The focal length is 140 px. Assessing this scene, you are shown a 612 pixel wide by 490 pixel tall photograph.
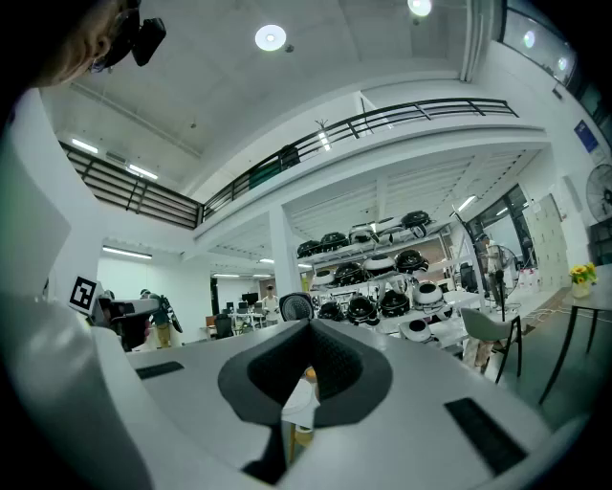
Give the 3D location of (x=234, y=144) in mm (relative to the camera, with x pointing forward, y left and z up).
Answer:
(3277, 2124, 2969)

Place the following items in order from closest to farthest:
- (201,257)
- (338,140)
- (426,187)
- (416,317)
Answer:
(416,317)
(338,140)
(426,187)
(201,257)

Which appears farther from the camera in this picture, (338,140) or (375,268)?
(338,140)

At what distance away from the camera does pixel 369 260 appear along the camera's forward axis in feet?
4.984

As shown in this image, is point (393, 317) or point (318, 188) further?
point (318, 188)

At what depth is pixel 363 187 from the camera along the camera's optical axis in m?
2.258

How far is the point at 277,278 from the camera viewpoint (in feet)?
5.750

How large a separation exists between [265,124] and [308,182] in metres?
2.709

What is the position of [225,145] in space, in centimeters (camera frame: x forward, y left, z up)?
(324.1, 241.6, 296.9)

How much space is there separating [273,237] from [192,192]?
15.625 ft

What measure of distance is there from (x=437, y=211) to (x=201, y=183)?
7574 mm

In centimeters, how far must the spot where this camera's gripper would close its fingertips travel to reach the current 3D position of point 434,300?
167.6

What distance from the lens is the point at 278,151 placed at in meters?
2.511

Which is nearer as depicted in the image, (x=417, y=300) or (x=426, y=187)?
(x=417, y=300)

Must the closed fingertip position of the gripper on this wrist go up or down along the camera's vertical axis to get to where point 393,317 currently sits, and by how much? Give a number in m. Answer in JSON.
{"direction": "down", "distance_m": 0.653}

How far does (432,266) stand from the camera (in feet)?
3.849

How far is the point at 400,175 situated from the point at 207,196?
6200 millimetres

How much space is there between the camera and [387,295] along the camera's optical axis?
1451mm

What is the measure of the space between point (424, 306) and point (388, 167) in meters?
1.633

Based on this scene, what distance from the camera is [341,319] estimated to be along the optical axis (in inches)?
67.40

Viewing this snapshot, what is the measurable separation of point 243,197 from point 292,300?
1.966 metres

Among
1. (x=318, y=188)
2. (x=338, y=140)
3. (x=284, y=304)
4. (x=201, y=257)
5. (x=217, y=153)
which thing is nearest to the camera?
(x=284, y=304)

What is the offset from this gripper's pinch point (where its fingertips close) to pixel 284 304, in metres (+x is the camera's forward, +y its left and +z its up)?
(0.955, 0.190, -0.365)

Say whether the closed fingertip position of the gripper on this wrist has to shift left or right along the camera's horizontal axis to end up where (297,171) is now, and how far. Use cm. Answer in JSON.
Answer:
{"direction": "left", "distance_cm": 16.0}

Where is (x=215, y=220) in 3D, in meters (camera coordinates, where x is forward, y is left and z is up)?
(2.503, 1.845, 0.581)

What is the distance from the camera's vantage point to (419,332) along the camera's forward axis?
1.203 meters

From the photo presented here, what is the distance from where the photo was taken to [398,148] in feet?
4.584
